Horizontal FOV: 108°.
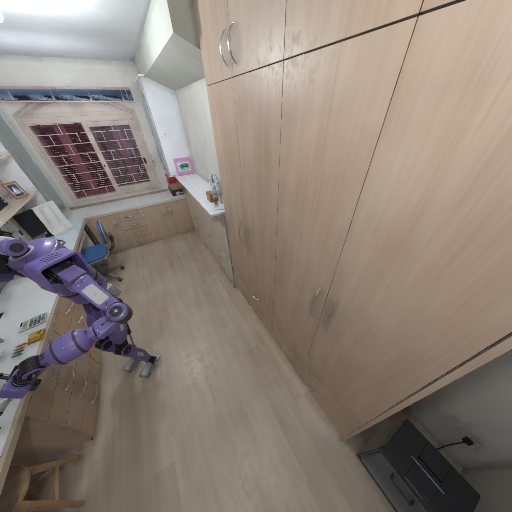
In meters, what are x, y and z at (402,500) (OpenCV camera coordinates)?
(0.816, 1.362, 1.018)

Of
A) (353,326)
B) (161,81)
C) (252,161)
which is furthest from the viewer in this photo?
(161,81)

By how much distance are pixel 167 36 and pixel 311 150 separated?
53.47 inches

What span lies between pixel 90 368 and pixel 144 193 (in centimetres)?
291.7

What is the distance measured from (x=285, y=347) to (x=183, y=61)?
253.8 cm

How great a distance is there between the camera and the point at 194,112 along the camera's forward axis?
7.025ft

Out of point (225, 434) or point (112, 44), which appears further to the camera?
point (112, 44)

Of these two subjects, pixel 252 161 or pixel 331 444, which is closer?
pixel 252 161

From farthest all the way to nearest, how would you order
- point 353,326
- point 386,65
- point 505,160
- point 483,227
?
point 353,326 → point 386,65 → point 483,227 → point 505,160

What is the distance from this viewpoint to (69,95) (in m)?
2.412

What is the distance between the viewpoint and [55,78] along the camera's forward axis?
232.4 centimetres

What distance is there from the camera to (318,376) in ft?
4.317

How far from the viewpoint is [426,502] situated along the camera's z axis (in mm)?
861

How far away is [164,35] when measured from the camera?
1.214 metres

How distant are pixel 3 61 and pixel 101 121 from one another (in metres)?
0.892

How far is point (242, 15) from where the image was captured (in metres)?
0.770

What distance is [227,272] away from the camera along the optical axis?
264.6 cm

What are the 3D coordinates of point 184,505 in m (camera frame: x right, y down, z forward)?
(-0.456, 1.590, 1.164)

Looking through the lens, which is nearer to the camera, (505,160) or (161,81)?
(505,160)

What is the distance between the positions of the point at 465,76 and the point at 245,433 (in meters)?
2.076

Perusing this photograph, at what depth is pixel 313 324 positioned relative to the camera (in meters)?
1.130

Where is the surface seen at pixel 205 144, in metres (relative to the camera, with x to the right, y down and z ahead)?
(-0.606, -1.337, 2.191)

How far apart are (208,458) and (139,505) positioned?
1.479ft
